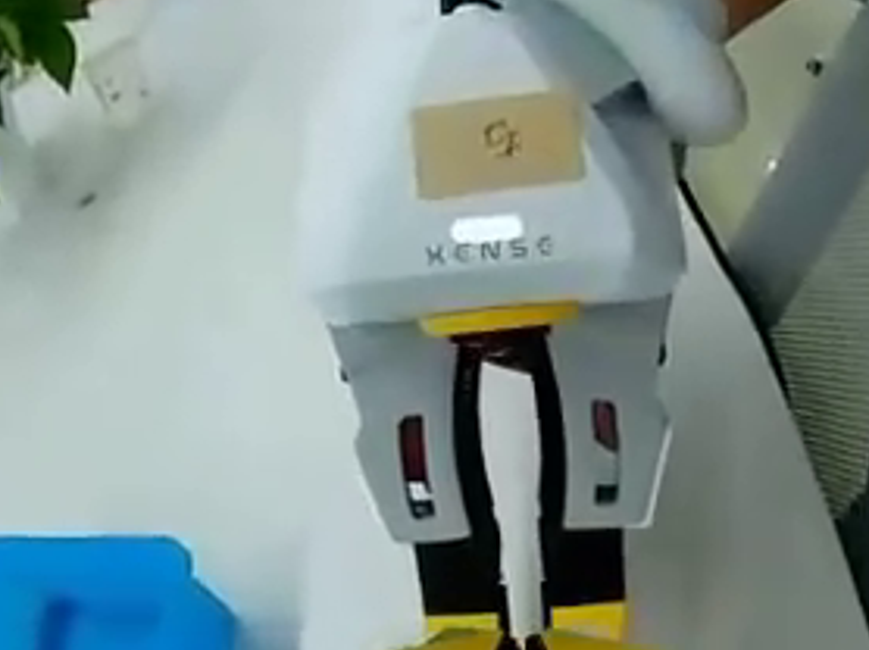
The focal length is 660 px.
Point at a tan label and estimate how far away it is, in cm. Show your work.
Location: (498, 142)
Edge pixels: (412, 156), (580, 133)
Apparent size = sqrt((580 - 412)^2 + (156 - 133)^2) = 170 px
True size: about 2.5 cm
Distance = focal length * true size / apparent size = 660 * 2.5 / 170 = 9.7 cm
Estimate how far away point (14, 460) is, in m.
0.30
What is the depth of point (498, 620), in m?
0.17
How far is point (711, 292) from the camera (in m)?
0.33
